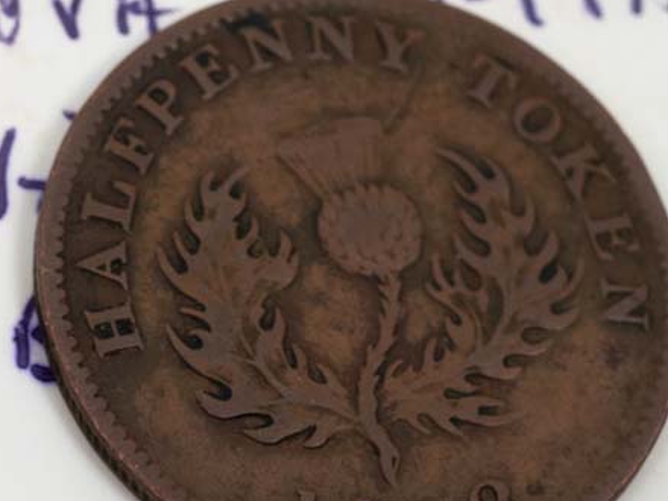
viewer distance to the brown copper coin at [359, 292] ... 140 mm
the spot at [228, 284] ↔ the brown copper coin at [359, 292] distance ... 6 mm
range to the spot at [389, 495] ... 137 mm
